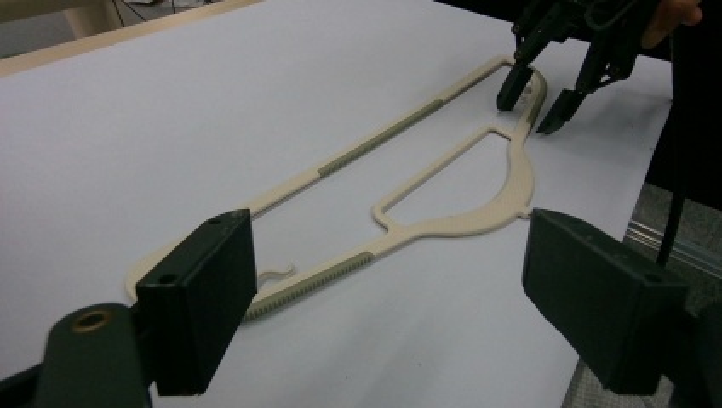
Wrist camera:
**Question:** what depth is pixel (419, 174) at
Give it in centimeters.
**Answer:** About 27.2cm.

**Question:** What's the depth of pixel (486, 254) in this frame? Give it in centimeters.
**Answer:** It's about 22.8cm away.

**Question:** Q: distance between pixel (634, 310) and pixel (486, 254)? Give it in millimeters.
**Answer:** 166mm or so.

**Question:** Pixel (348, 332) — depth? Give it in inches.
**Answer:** About 7.4in.

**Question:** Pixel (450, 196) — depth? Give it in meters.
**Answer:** Around 0.262m.

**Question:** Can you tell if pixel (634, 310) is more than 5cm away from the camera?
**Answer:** yep

